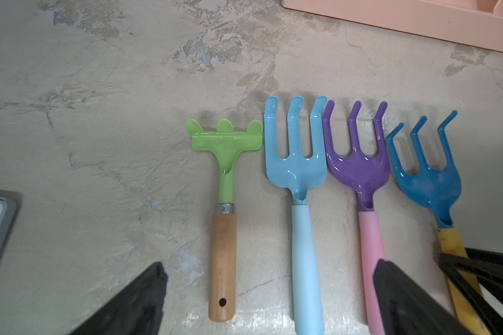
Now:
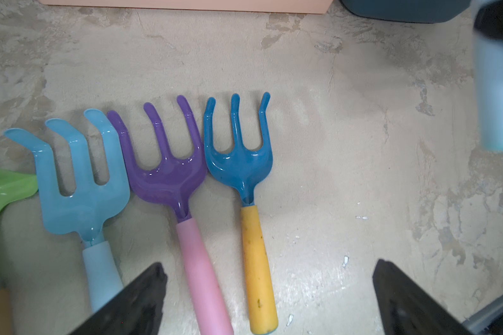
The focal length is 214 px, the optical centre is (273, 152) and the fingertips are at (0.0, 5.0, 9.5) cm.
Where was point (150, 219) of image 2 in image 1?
[333, 199]
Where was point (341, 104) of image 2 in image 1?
out of view
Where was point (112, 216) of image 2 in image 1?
[314, 186]
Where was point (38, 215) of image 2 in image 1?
[259, 166]
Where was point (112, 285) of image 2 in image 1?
[309, 242]
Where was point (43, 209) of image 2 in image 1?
[267, 162]
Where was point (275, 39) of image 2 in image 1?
[459, 69]
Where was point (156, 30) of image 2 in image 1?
[356, 41]
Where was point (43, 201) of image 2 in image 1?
[267, 156]
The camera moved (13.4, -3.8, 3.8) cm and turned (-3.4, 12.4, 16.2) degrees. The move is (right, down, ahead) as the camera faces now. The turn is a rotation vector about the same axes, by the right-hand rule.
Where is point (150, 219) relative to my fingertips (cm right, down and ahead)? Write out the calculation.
Match in image 1: (333, 199)
Lens distortion: small
Corrected for the turn = (333, 199) rotated by (3.4, -12.4, -16.2) degrees = (294, 173)
Shift in x = 294 - 150 = 144 px
Pixels from centre = 294 - 273 = 21 px
Depth = (focal length * move right - pixels from centre * move ahead) / shift = (214 * 13.4 - 21 * 3.8) / 144 = (2867.6 - 79.8) / 144 = 2787.8 / 144 = 19.4 cm
Right of the camera ≈ -11.1 cm
Down from the camera ≈ 5.7 cm
Offset = (right, down, depth) - fingertips = (-11.1, 5.7, 19.4) - (0.0, 5.0, 9.5) = (-11.1, 0.7, 9.9) cm
Between the fingers? no
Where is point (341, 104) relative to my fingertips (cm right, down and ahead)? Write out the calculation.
Match in image 1: out of view, so can't triangulate
Depth ≈ 27.3 cm
Right of the camera ≈ 8.6 cm
Down from the camera ≈ -5.8 cm
Offset = (right, down, depth) - fingertips = (8.6, -5.8, 27.3) - (0.0, 5.0, 9.5) = (8.6, -10.8, 17.8) cm
Between the fingers? no
